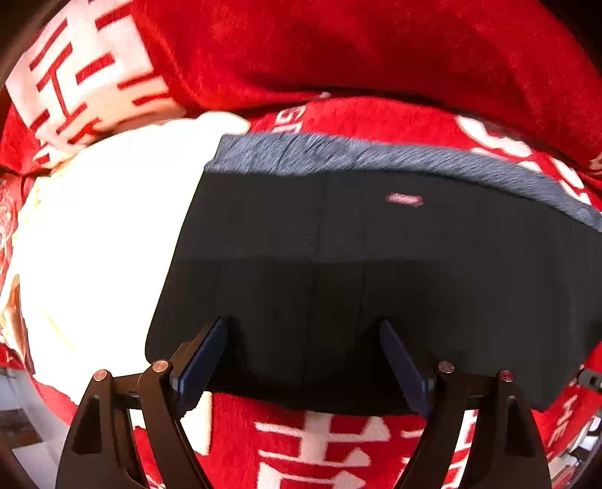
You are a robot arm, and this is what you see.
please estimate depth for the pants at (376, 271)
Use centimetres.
11.6 cm

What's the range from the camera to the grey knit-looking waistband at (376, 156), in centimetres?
13.4 cm

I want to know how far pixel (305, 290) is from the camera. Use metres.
0.117 m

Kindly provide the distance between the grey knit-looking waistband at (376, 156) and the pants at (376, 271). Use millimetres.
74 mm

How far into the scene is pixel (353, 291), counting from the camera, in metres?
0.114 m

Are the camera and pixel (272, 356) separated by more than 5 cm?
yes

